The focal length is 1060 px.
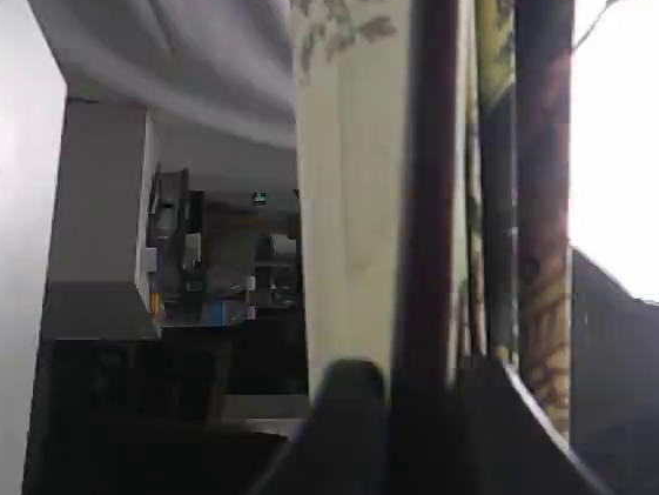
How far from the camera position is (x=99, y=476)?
3481mm

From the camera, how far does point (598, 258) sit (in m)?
2.646

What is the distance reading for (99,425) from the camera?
11.474ft

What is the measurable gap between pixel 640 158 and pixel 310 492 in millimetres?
2652

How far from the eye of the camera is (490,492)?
86 mm

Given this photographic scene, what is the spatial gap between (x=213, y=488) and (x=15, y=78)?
125.00 inches

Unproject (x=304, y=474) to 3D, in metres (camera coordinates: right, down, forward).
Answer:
(-0.002, 0.019, 0.091)

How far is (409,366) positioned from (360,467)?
0.018 meters

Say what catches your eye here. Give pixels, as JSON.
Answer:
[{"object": "dark rib", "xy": [432, 115]}]

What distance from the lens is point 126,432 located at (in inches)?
138.49

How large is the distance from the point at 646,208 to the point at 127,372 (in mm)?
2061

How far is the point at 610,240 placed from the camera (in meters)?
2.644

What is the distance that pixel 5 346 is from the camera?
545mm

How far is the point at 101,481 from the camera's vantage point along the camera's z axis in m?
3.480

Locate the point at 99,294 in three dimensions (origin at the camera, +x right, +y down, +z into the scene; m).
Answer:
(-0.450, 0.091, 2.125)
